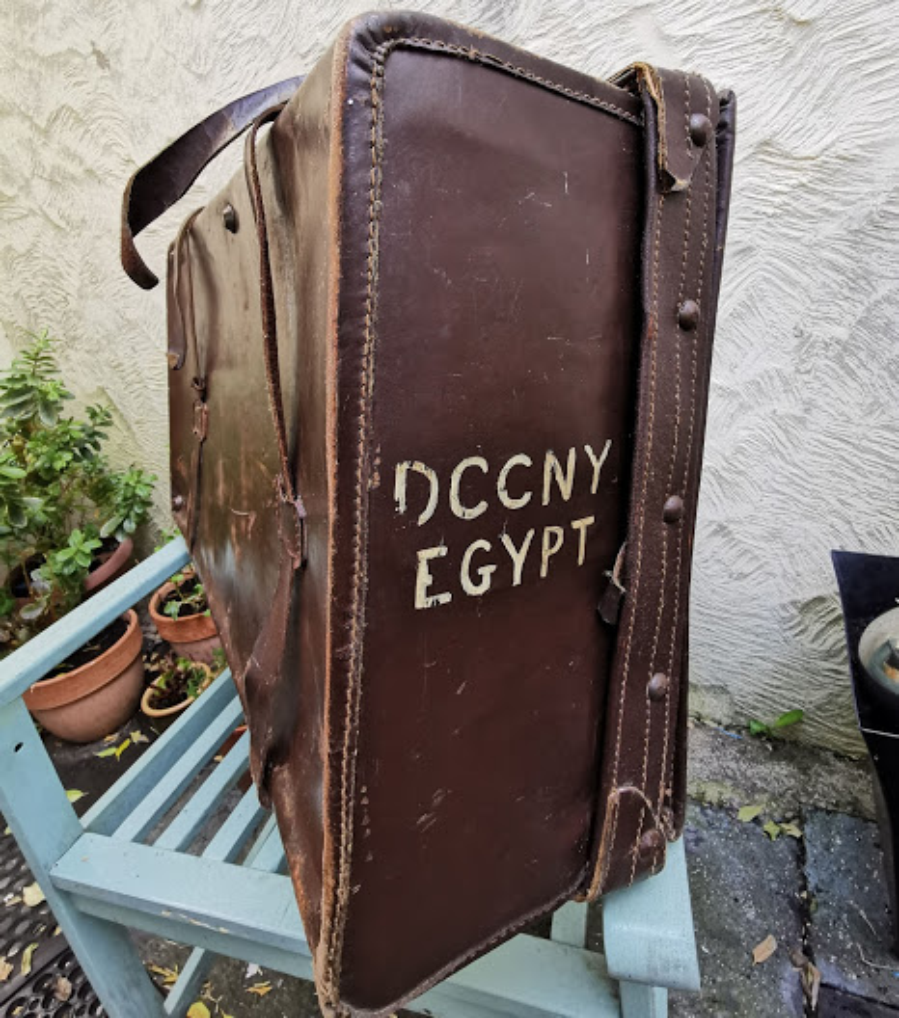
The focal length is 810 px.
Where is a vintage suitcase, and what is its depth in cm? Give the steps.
Position in the image: (446, 469)
Edges: (438, 22), (446, 970)
Size in the image = sqrt((446 - 438)^2 + (970 - 22)^2) = 948 px
Real size: about 43.3 cm
Depth = focal length * real size / size in the image = 810 * 43.3 / 948 = 37.0 cm
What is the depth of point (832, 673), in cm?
93.5
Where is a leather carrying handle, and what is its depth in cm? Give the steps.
Position in the image: (186, 168)
Edges: (122, 267), (299, 76)
Size in the image = sqrt((299 - 122)^2 + (267 - 76)^2) = 260 px
Real size: about 15.3 cm
Depth = focal length * real size / size in the image = 810 * 15.3 / 260 = 47.7 cm
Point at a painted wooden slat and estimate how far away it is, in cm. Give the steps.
Position in the image: (184, 889)
Edges: (60, 858), (298, 918)
Size in the image = sqrt((298 - 60)^2 + (918 - 858)^2) = 245 px
Real size: about 16.4 cm
Depth = focal length * real size / size in the image = 810 * 16.4 / 245 = 54.2 cm
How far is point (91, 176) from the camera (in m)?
1.152
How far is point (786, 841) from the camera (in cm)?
89.7
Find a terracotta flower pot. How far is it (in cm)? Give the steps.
Position in the image: (93, 691)
Edges: (47, 729), (141, 646)
Size in the image = sqrt((141 - 47)^2 + (729 - 646)^2) = 125 px
Real size: about 17.9 cm
Depth = focal length * real size / size in the image = 810 * 17.9 / 125 = 116.0 cm
